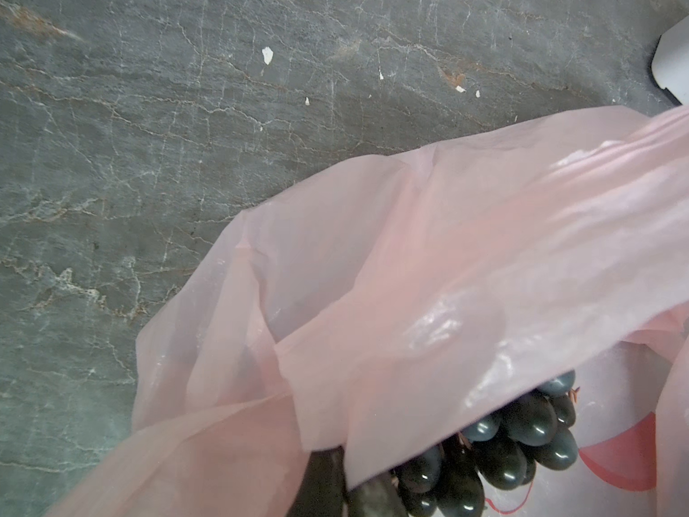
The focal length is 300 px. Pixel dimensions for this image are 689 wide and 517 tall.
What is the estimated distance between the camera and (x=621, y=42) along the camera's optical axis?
10.12 inches

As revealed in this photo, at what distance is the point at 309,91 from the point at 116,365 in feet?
0.54

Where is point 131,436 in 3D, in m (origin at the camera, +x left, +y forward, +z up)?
(0.091, 0.133, -0.071)

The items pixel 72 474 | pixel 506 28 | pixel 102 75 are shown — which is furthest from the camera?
pixel 506 28

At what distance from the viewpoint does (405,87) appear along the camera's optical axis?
195 mm

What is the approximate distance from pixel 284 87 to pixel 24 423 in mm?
191

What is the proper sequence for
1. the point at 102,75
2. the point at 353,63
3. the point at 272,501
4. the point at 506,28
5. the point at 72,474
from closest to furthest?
the point at 272,501, the point at 72,474, the point at 102,75, the point at 353,63, the point at 506,28

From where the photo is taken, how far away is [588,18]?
251mm

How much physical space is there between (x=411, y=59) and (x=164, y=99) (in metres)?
0.15

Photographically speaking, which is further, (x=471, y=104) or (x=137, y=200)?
(x=471, y=104)

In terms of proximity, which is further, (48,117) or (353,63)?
(353,63)

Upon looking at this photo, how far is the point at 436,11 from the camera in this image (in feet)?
0.69

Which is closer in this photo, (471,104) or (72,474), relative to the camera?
(72,474)

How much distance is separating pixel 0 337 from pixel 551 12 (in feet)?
1.32

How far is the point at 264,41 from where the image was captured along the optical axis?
0.577ft

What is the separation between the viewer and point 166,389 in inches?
5.39

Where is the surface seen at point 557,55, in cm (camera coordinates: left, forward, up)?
(-17.1, 23.5, 15.3)

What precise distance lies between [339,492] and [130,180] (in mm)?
157

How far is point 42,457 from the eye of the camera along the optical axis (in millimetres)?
128

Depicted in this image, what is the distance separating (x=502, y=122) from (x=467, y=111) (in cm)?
2.8

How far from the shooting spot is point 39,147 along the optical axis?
14.2 cm

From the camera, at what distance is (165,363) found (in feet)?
0.46

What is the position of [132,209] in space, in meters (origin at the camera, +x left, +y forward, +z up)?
(0.104, 0.148, 0.023)
